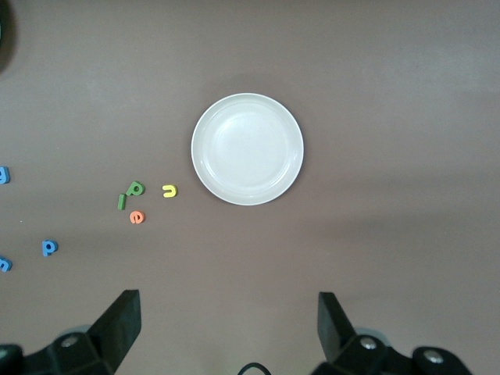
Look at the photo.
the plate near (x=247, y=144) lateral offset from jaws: 0.6 centimeters to the right
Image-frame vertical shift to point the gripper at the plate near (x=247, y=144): up
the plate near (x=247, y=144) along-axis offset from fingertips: 40.3 centimeters
